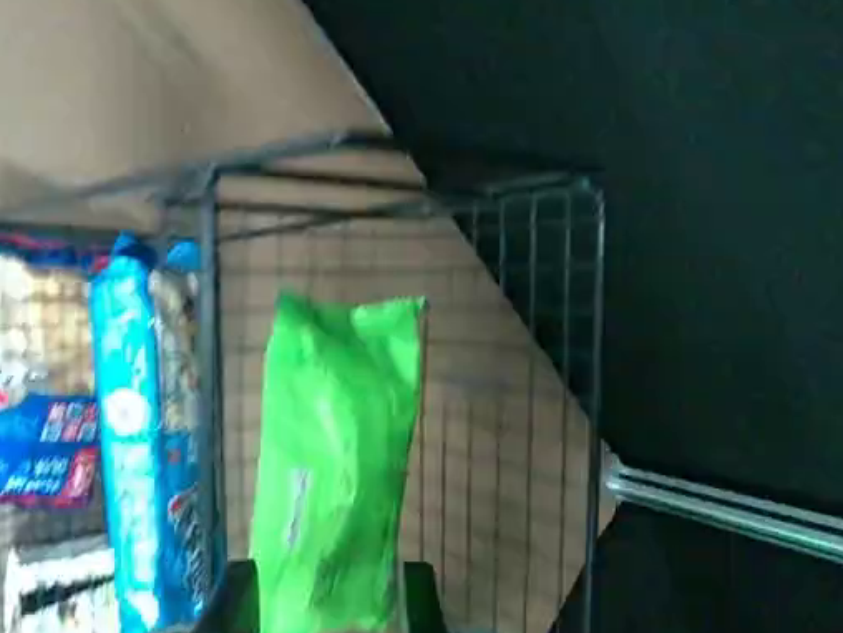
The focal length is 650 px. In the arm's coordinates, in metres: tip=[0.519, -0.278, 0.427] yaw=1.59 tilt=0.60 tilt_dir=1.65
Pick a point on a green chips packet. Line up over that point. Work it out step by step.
Green chips packet: pixel (336, 472)
Where the gripper would land: (250, 533)
Error right in the image ≈ 0.018 m
Error up in the image ≈ 0.020 m
Image right, in the arm's axes = (cos(yaw), sin(yaw)) = (cos(1.59), sin(1.59)) = (-0.019, 1.000)
Image up, in the arm's axes = (-sin(yaw), cos(yaw)) = (-1.000, -0.019)
Move = error right * image right + error up * image up = 0.018 * (-0.019, 1.000) + 0.020 * (-1.000, -0.019) = (-0.020, 0.018) m
Goal = tip + move = (0.519, -0.278) + (-0.020, 0.018) = (0.499, -0.260) m
Distance to move = sqrt((-0.020)^2 + 0.018^2) = 0.027 m
Lined up already (within 0.02 m)? 0.027 >= 0.02, so no
